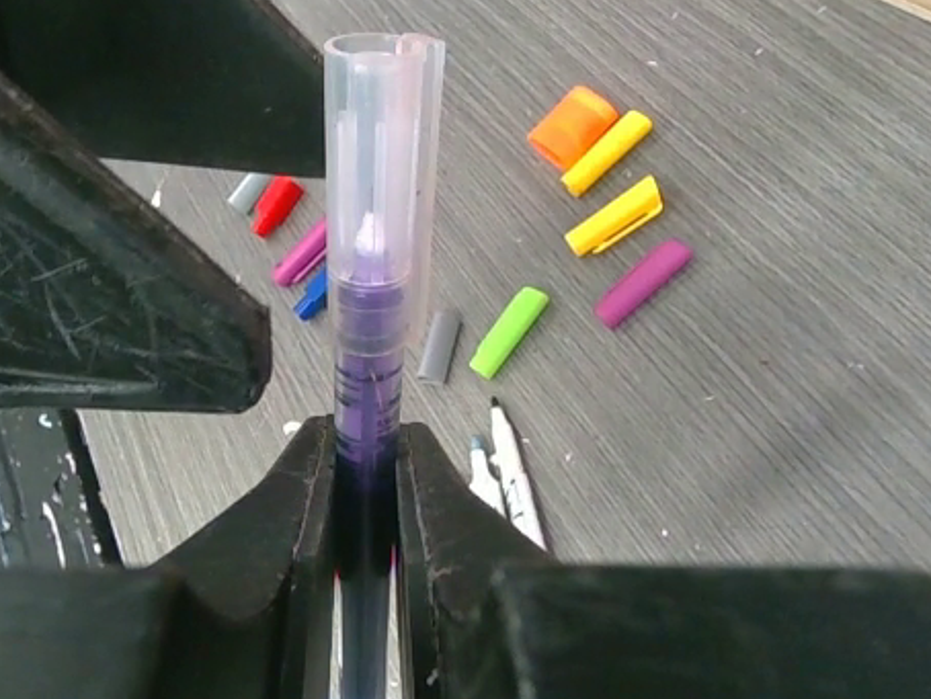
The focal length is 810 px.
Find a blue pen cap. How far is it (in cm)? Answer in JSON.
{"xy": [310, 306], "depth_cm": 38.9}
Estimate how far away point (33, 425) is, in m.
0.470
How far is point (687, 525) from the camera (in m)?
0.280
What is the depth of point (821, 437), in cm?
26.8
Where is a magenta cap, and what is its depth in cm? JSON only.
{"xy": [665, 261], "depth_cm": 30.6}
